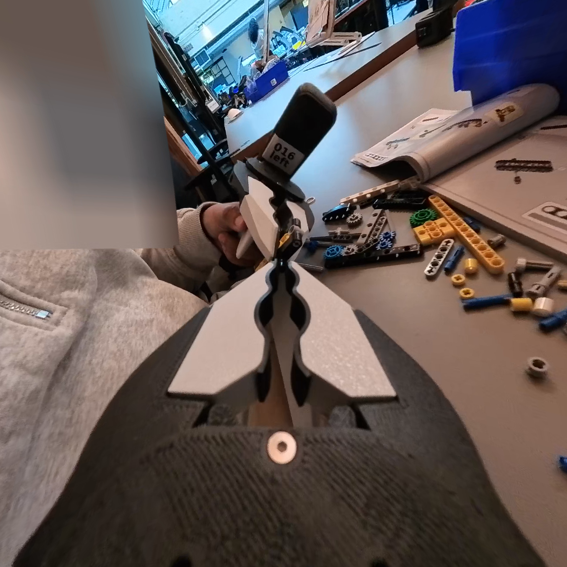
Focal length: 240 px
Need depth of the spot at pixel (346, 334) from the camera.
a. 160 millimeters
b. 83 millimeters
b

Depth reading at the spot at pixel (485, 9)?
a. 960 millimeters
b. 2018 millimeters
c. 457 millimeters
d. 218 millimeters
d

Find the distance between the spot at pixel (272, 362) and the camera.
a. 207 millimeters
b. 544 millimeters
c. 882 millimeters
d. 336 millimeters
a

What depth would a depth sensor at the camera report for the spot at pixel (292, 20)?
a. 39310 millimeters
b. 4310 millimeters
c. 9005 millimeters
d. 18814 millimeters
b

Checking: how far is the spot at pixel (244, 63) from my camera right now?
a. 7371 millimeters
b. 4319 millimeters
b

